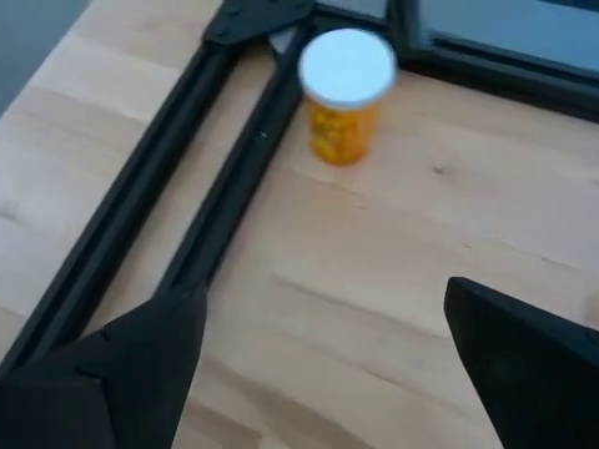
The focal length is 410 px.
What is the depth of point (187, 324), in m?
0.094
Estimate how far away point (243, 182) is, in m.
0.236
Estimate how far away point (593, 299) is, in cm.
21.4
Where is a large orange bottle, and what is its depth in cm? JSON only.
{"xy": [343, 96], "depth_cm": 19.4}
